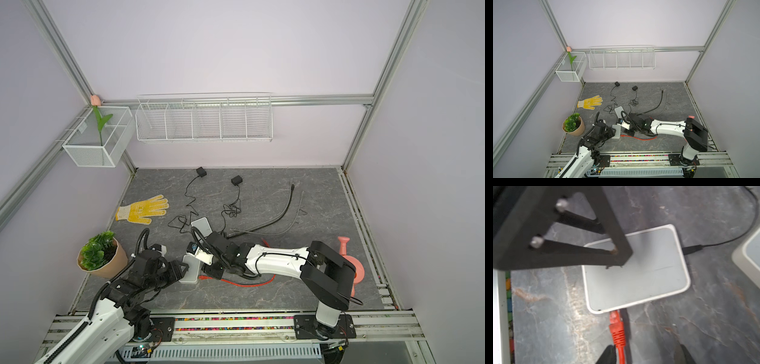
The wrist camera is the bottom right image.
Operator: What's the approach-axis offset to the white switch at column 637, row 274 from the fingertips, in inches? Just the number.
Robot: 3.0
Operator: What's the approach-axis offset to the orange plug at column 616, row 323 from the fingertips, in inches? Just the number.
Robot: 2.0
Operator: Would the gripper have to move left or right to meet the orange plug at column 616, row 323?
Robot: left
